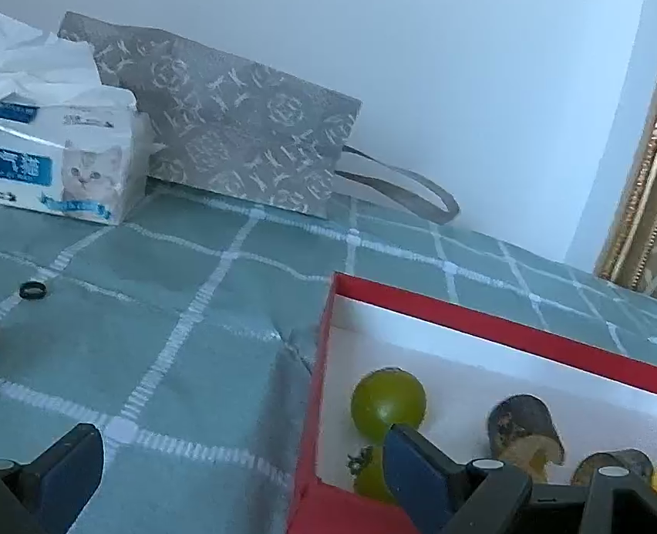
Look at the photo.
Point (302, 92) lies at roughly 20 inches from the camera.
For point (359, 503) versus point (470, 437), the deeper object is point (470, 437).
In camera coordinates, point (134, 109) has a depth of 16 inches.
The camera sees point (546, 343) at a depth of 14 inches.
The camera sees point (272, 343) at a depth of 12 inches.
